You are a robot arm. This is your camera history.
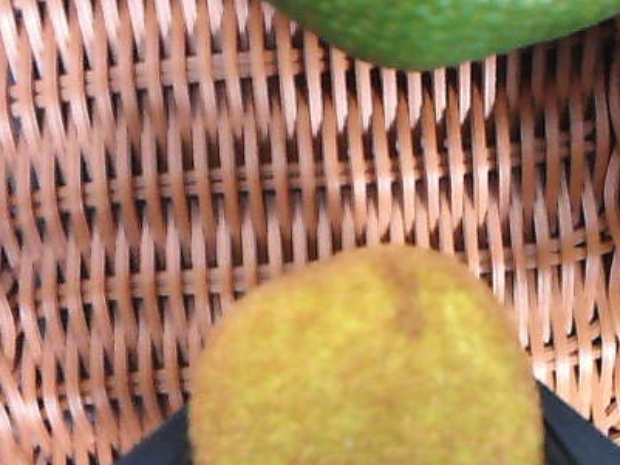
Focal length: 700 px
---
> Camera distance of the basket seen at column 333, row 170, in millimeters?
152 mm
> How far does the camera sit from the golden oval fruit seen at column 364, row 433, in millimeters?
86 mm
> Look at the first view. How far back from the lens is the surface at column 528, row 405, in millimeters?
91 mm
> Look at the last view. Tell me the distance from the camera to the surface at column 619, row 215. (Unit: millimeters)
142 mm
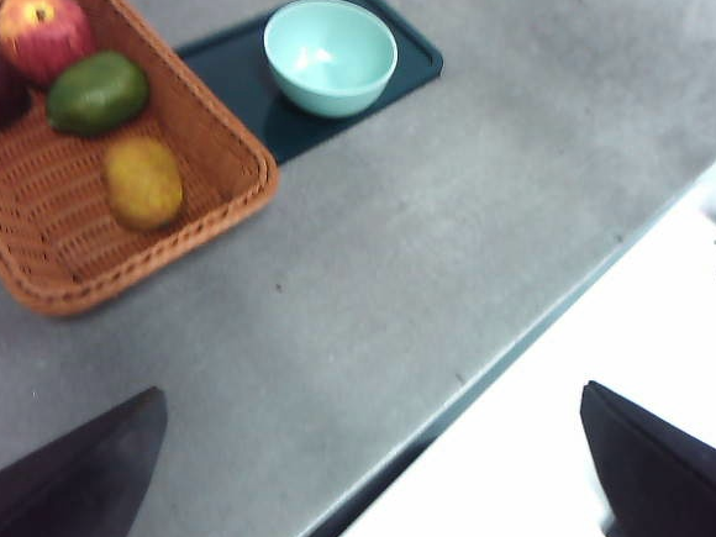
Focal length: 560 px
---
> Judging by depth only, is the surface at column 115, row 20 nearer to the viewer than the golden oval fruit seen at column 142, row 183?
no
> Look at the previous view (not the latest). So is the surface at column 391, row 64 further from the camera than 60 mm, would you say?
yes
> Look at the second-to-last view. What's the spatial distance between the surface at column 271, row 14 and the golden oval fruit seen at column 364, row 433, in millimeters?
97 mm
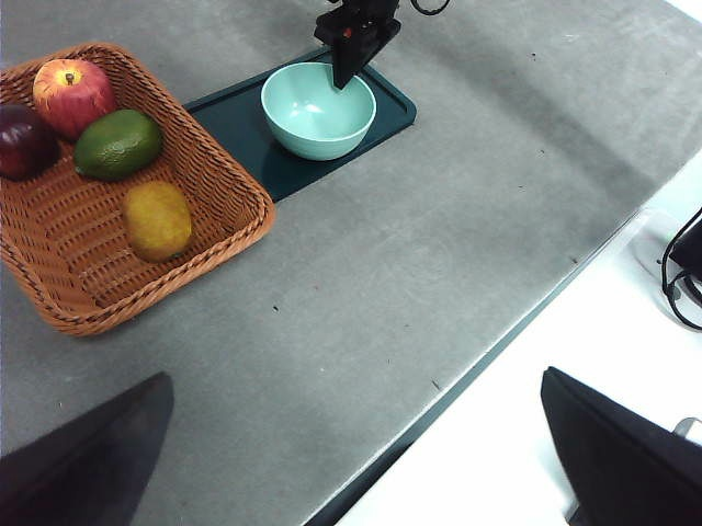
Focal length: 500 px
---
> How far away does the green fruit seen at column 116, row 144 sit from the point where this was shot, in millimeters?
452 mm
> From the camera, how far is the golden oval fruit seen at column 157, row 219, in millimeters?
418 mm
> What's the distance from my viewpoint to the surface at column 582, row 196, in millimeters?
590 mm
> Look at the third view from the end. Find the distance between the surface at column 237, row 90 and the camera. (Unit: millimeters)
151 mm
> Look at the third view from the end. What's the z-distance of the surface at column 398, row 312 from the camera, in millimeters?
92 mm
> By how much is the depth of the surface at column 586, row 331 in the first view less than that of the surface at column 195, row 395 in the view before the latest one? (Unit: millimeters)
249 mm
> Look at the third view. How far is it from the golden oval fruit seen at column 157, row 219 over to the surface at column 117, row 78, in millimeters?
200 mm
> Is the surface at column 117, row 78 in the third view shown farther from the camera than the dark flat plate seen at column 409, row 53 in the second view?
no
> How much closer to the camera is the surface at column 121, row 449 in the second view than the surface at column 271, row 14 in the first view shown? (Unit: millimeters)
46 mm
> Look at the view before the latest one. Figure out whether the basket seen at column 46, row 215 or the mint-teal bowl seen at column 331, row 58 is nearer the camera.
the basket
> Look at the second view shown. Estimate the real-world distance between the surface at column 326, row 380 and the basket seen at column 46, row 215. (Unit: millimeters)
250 mm
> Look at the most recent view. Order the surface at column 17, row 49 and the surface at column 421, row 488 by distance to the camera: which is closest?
the surface at column 421, row 488
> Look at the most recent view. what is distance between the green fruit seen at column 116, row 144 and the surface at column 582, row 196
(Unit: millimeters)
503 mm
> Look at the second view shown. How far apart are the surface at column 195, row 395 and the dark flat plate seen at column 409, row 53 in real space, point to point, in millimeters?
415 mm
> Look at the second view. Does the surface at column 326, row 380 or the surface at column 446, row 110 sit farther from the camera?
the surface at column 446, row 110
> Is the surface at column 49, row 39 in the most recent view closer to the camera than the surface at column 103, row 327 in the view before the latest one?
no
